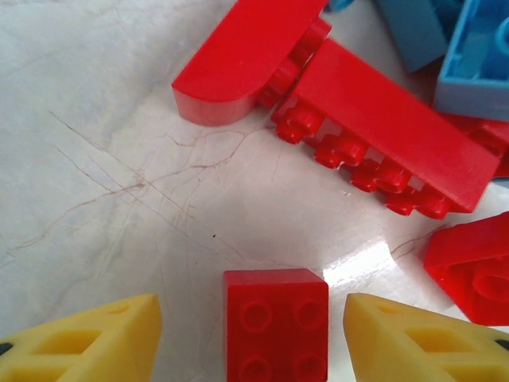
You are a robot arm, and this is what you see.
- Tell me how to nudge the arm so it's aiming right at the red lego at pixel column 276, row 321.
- right: 0.7 centimeters and down: 0.1 centimeters
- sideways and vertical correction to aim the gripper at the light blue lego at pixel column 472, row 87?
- right: 5.5 centimeters and up: 6.2 centimeters
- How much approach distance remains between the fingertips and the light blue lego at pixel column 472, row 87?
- ~1.3 centimeters
